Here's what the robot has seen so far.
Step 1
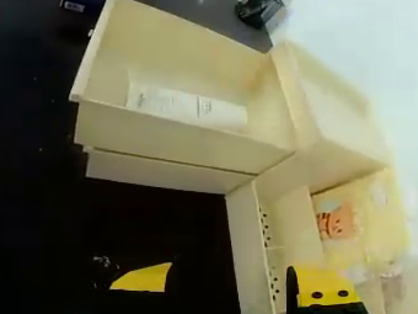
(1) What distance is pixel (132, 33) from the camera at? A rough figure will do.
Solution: 22 centimeters
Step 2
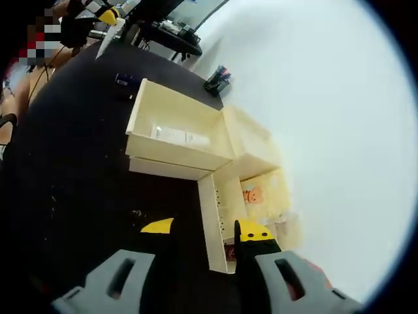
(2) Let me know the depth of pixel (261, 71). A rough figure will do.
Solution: 49 centimeters
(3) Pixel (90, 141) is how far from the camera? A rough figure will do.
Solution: 19 centimeters
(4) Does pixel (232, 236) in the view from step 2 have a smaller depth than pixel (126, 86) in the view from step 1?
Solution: no
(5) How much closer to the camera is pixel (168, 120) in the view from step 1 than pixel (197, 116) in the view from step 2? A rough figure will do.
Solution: 13 centimeters
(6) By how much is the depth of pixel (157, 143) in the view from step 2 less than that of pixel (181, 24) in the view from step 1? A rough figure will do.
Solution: 5 centimeters
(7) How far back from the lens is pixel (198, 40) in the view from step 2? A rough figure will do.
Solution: 100 centimeters
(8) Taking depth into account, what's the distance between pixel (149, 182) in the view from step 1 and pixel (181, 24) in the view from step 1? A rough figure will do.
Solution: 16 centimeters
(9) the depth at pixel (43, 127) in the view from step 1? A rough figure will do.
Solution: 22 centimeters
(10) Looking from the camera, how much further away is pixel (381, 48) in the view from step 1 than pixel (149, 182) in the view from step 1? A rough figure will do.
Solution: 9 centimeters
